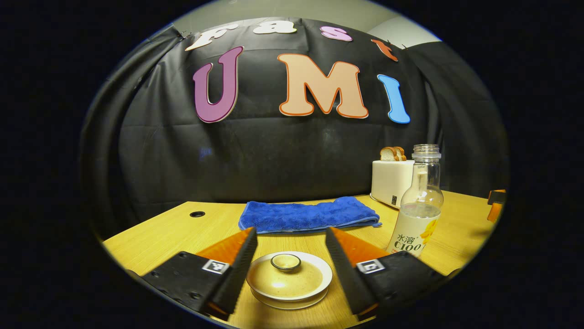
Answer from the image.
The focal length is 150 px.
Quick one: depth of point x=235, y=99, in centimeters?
38.0
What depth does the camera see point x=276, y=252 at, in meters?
0.224
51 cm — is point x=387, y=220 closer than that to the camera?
Yes
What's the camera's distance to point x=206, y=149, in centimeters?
47.2
